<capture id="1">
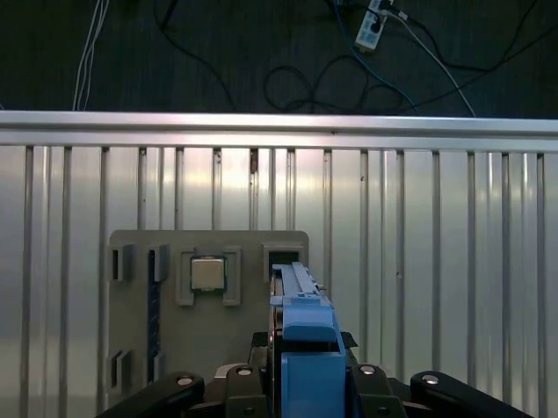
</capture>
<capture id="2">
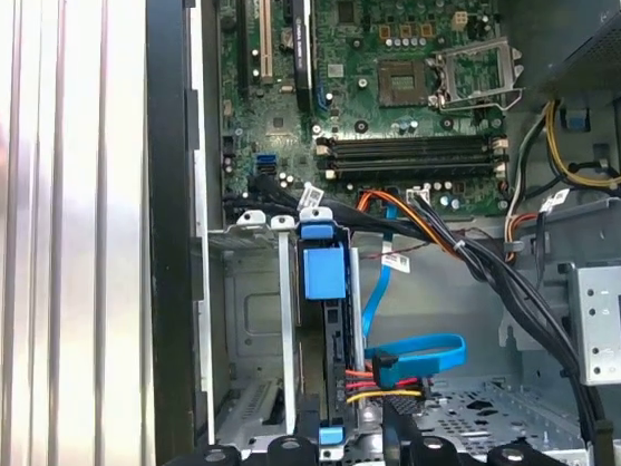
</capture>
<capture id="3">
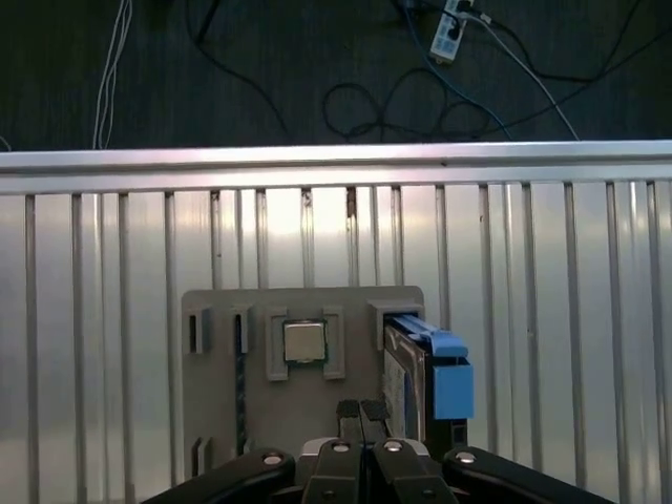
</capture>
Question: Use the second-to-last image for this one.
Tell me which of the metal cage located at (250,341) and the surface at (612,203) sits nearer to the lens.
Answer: the surface at (612,203)

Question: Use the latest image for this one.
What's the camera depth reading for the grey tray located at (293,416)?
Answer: about 35.3 cm

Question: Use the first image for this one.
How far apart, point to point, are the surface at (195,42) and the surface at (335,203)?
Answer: about 109.0 cm

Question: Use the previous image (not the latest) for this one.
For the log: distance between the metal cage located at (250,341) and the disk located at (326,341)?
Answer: about 16.8 cm

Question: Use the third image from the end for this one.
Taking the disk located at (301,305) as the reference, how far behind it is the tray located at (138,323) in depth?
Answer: about 22.2 cm

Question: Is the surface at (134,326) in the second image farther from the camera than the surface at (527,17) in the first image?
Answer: no

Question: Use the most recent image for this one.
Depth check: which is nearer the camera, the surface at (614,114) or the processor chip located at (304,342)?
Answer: the processor chip located at (304,342)

